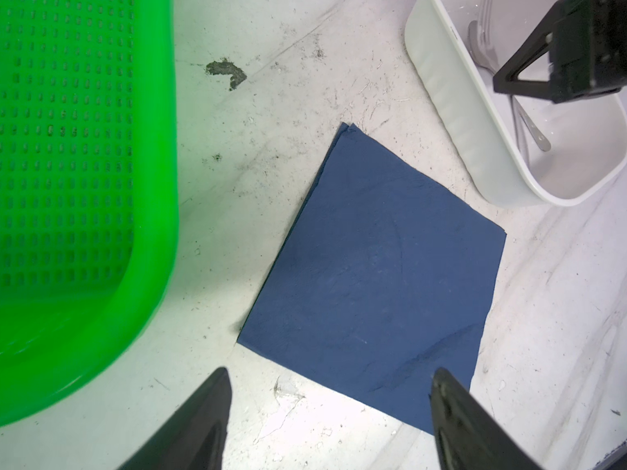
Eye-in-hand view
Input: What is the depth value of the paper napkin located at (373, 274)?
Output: 24.1cm
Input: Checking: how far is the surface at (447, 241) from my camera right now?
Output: 26.1cm
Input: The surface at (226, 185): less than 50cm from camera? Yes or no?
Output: yes
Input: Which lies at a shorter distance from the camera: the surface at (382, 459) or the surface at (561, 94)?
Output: the surface at (561, 94)
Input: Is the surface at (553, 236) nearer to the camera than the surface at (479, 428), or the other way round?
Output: the surface at (479, 428)
